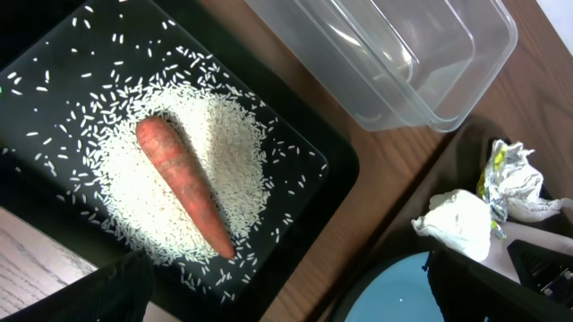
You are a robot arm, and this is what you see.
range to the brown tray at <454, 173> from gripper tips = 313 millimeters
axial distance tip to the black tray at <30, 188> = 108 millimeters
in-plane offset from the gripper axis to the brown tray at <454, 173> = Right 195 millimeters, down 89 millimeters
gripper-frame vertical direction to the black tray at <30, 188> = Down
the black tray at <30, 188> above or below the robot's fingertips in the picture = Above
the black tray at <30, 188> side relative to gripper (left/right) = Left
